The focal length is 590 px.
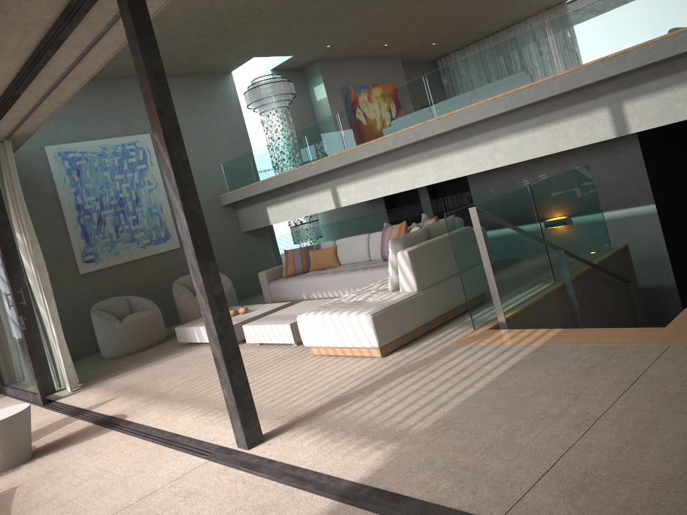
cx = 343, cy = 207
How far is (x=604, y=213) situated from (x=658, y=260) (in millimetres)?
872

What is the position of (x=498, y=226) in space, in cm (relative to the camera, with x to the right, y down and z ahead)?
(138, 17, 528)

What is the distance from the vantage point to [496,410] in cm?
317

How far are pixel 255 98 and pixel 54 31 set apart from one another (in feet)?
23.9

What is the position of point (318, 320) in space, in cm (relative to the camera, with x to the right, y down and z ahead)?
(-22, 98, 514)

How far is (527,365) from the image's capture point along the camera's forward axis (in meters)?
3.72

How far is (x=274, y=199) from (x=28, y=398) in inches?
191

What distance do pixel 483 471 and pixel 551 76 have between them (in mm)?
4445

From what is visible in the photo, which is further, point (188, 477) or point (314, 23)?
point (314, 23)

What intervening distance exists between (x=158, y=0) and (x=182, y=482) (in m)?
3.09

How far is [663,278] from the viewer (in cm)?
748

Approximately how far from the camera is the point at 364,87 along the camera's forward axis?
13.3m

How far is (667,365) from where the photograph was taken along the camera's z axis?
316 cm

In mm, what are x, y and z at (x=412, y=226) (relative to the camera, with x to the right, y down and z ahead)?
(856, 229, 7306)

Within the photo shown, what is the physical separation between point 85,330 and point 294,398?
6033mm

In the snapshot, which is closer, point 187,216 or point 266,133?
point 187,216

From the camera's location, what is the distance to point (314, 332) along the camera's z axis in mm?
5215

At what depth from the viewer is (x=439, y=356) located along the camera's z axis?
14.4ft

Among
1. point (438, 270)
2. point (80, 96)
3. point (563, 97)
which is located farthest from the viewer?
point (80, 96)

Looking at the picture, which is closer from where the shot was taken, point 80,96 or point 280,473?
point 280,473

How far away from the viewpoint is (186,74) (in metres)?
11.0

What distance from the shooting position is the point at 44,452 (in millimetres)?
4687

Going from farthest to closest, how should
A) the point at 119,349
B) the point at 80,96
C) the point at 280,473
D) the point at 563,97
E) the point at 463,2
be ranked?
the point at 463,2, the point at 80,96, the point at 119,349, the point at 563,97, the point at 280,473
